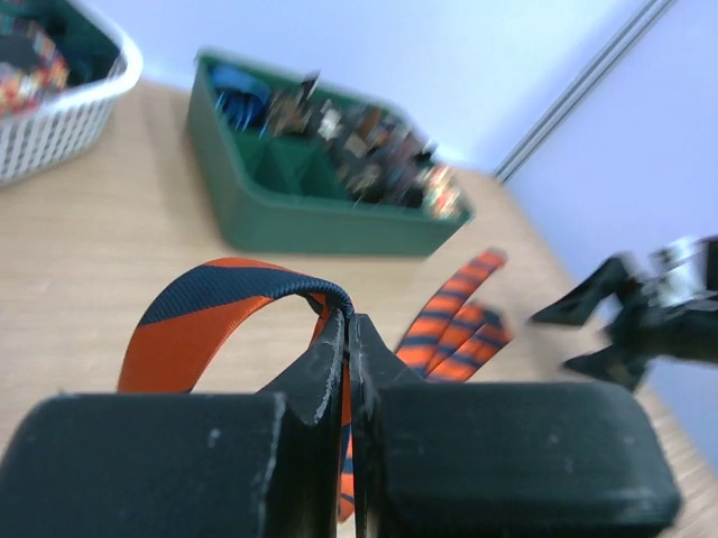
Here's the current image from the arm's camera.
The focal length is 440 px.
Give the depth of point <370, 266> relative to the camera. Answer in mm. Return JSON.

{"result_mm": 515}

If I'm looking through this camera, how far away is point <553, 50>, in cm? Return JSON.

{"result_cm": 74.7}

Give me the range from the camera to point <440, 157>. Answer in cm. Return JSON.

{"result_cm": 85.6}

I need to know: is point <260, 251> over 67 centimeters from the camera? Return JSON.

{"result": false}

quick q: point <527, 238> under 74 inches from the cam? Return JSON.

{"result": true}

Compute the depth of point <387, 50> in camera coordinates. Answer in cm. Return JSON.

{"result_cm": 64.2}

